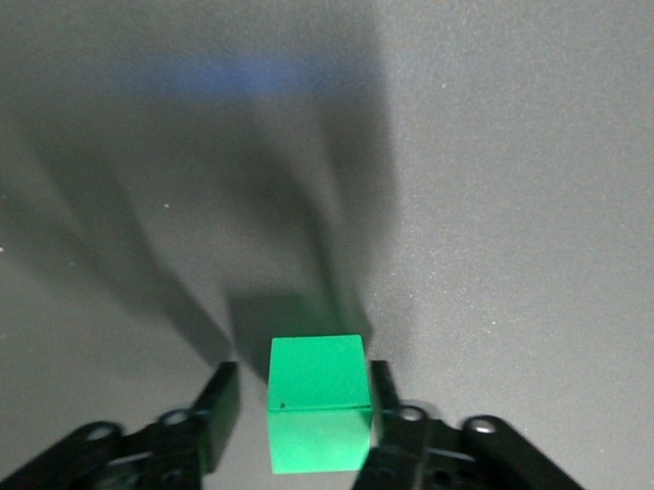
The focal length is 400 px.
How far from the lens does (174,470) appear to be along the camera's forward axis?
8.6 cm

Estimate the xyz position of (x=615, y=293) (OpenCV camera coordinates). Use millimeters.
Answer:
(113, 17, 156)

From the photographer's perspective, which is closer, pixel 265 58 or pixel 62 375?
pixel 265 58

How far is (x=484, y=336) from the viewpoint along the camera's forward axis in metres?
0.162

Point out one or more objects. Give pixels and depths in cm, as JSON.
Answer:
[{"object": "green cube", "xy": [318, 403], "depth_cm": 12.9}]

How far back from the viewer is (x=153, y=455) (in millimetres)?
91

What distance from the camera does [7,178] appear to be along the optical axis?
116 mm

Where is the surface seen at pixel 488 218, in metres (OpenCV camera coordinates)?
(0.054, -0.010, 0.135)

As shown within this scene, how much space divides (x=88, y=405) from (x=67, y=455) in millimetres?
81

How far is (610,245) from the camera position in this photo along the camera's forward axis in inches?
5.65

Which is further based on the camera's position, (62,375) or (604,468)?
(604,468)

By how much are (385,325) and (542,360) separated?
2.98 inches

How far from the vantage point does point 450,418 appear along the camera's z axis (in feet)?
0.617

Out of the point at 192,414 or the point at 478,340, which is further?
the point at 478,340

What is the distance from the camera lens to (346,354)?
14.7 centimetres

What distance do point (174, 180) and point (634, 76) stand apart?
0.138 meters

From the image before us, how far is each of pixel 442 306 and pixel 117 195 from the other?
4.73 inches

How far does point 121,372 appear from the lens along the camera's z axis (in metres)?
0.159
